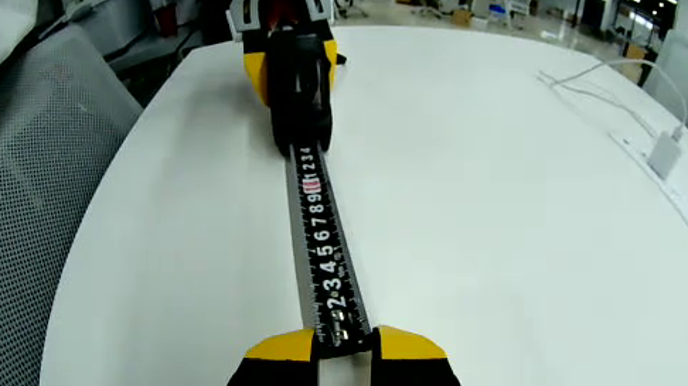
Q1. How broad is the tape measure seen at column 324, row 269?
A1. 0.027 metres

